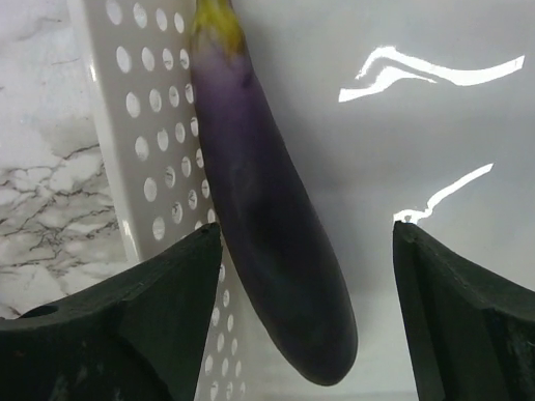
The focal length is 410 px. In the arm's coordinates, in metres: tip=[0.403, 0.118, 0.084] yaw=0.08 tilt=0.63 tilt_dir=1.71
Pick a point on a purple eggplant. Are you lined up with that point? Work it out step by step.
Purple eggplant: pixel (278, 245)
Spot straight below the gripper: (316, 203)
Gap right in the image ~ -0.015 m
Gap up in the image ~ -0.015 m
Image right, in the arm's axes = (cos(yaw), sin(yaw)) = (cos(0.08), sin(0.08)) = (0.997, 0.080)
Image up, in the arm's axes = (-sin(yaw), cos(yaw)) = (-0.080, 0.997)
Move = gap right * image right + gap up * image up = -0.015 * (0.997, 0.080) + (-0.015) * (-0.080, 0.997) = (-0.014, -0.016) m
Target = tip + move = (0.403, 0.118) + (-0.014, -0.016) = (0.389, 0.102) m
Distance to move = sqrt((-0.014)**2 + (-0.016)**2) = 0.021 m
Lined up (within 0.02 m)? 0.021 >= 0.02, so no
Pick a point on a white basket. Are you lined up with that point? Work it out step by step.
White basket: pixel (447, 73)
Spot straight below the gripper: (316, 203)
Gap right in the image ~ 0.063 m
Gap up in the image ~ 0.056 m
Image right, in the arm's axes = (cos(yaw), sin(yaw)) = (cos(0.08), sin(0.08)) = (0.997, 0.080)
Image up, in the arm's axes = (-sin(yaw), cos(yaw)) = (-0.080, 0.997)
Move = gap right * image right + gap up * image up = 0.063 * (0.997, 0.080) + 0.056 * (-0.080, 0.997) = (0.058, 0.061) m
Target = tip + move = (0.403, 0.118) + (0.058, 0.061) = (0.461, 0.179) m
Distance to move = sqrt(0.058**2 + 0.061**2) = 0.084 m
Lined up (within 0.02 m)? 0.084 >= 0.02, so no
